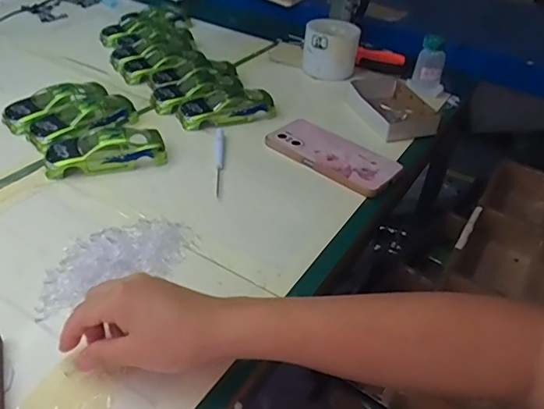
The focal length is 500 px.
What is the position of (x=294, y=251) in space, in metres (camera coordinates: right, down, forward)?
(0.021, 0.046, 0.486)

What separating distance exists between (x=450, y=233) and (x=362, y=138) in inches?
7.12

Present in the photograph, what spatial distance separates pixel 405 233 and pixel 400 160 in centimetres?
61.0

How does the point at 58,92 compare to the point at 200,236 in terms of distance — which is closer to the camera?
the point at 200,236

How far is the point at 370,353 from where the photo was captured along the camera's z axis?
1.093 feet

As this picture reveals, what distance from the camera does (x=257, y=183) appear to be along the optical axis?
1.839 feet

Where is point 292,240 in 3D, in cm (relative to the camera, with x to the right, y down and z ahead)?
(2.1, 3.6, 50.4)

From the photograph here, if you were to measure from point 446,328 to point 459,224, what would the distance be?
16.00 inches

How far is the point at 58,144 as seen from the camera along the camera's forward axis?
548mm

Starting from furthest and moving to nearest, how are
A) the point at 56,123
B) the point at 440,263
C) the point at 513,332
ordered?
the point at 440,263
the point at 56,123
the point at 513,332

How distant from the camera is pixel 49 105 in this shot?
61.2 cm

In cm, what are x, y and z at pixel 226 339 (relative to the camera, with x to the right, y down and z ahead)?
(-3.0, 8.9, 33.3)

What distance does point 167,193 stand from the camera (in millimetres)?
534

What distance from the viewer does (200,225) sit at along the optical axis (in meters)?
0.49

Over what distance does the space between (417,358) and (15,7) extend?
92.0cm

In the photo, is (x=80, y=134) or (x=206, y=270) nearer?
(x=206, y=270)

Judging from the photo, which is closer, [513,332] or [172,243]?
[513,332]

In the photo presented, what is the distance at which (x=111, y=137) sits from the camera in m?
0.55

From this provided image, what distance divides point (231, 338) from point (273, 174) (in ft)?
0.90

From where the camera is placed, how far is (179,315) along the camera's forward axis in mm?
334

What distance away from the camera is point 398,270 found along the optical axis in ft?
2.08

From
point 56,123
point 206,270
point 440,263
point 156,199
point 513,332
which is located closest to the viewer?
point 513,332

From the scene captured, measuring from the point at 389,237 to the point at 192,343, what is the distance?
0.93 metres
